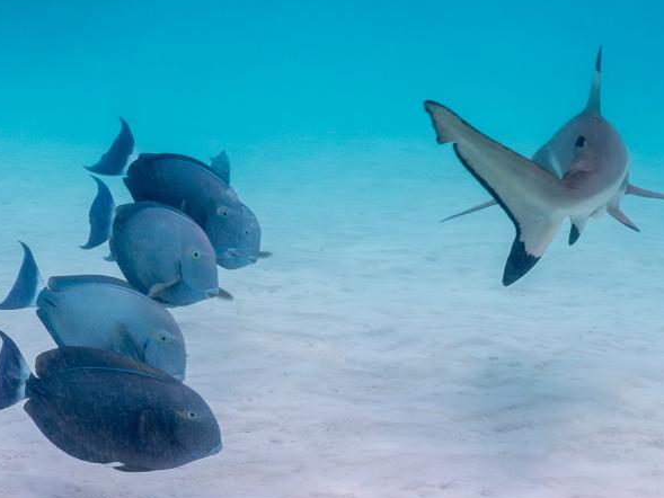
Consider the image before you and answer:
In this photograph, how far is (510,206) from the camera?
2592mm

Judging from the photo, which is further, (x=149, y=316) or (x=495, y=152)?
(x=149, y=316)

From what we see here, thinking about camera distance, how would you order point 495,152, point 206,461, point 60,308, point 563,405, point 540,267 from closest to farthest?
point 495,152, point 60,308, point 206,461, point 563,405, point 540,267

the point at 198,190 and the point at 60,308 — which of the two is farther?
the point at 198,190

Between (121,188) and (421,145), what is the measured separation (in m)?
13.6

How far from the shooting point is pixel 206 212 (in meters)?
3.92

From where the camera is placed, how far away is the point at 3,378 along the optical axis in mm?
2510

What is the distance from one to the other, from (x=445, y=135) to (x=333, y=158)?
19192mm

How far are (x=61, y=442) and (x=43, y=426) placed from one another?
0.29ft

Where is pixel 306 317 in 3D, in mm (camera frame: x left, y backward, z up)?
(218, -6148, -579)

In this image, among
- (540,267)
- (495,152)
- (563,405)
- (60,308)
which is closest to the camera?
(495,152)

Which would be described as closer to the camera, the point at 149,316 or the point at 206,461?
the point at 149,316

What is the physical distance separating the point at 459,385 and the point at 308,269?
11.2 ft

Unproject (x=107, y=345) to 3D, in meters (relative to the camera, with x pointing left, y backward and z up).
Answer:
(0.91, -2.95, -0.39)

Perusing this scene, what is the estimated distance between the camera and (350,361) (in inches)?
204

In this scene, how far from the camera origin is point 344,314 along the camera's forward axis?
6.22 metres

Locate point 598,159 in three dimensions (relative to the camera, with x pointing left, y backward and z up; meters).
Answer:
(-1.11, -3.00, 0.37)

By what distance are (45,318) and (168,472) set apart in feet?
3.36

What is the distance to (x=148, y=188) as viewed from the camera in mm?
3876

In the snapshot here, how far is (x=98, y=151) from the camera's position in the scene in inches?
885

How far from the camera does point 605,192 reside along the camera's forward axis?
2967mm

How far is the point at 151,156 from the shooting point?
381 cm

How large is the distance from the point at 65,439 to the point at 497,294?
5338 millimetres
